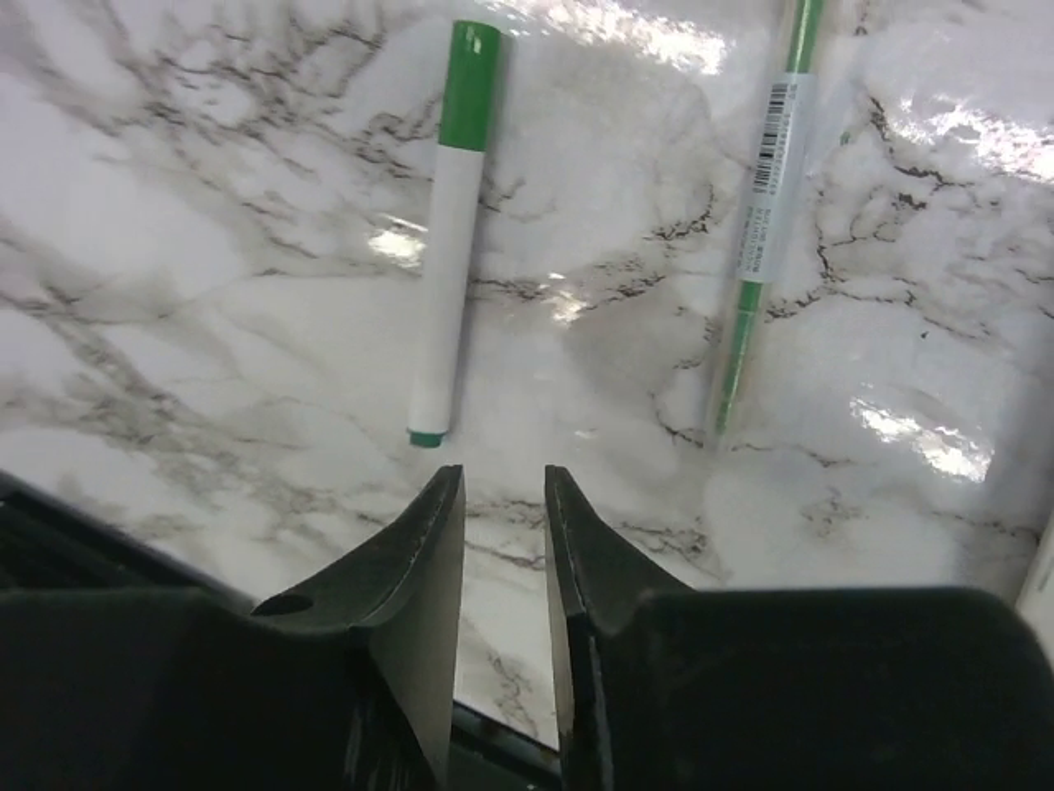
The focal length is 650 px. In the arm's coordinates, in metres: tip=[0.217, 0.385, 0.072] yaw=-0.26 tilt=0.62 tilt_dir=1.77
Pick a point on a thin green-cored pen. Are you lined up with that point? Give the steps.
Thin green-cored pen: pixel (781, 152)
Going straight down, the gripper lands at: (567, 405)
Gap right in the image ≈ 0.055 m
Gap up in the image ≈ 0.073 m
Image right, in the arm's axes = (cos(yaw), sin(yaw)) = (cos(-0.26), sin(-0.26)) = (0.966, -0.257)
Image up, in the arm's axes = (-sin(yaw), cos(yaw)) = (0.257, 0.966)
Move = gap right · image right + gap up · image up = 0.055 · (0.966, -0.257) + 0.073 · (0.257, 0.966) = (0.072, 0.056) m
New position = tip + move = (0.217, 0.385) + (0.072, 0.056) = (0.289, 0.441) m
Distance to move = √(0.072² + 0.056²) = 0.091 m
Lined up (within 0.02 m)? 0.091 ≥ 0.02, so no
